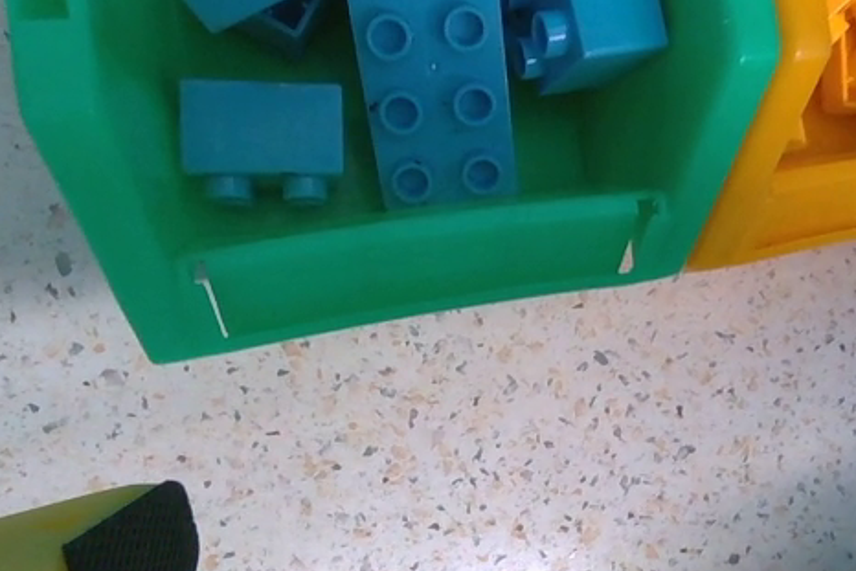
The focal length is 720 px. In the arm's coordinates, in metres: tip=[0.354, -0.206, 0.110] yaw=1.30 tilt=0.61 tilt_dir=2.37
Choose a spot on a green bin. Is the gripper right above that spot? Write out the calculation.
Green bin: pixel (432, 292)
Spot straight below the gripper: (417, 415)
Offset right in the image: about -0.003 m
Offset up in the image: about 0.031 m
Image right, in the arm's axes = (cos(yaw), sin(yaw)) = (cos(1.30), sin(1.30)) = (0.267, 0.964)
Image up, in the arm's axes = (-sin(yaw), cos(yaw)) = (-0.964, 0.267)
Move = offset right * image right + offset up * image up = -0.003 * (0.267, 0.964) + 0.031 * (-0.964, 0.267) = (-0.031, 0.005) m
Target = tip + move = (0.354, -0.206) + (-0.031, 0.005) = (0.323, -0.201) m
Distance to move = sqrt((-0.031)^2 + 0.005^2) = 0.031 m
Lined up (within 0.02 m)? 0.031 >= 0.02, so no
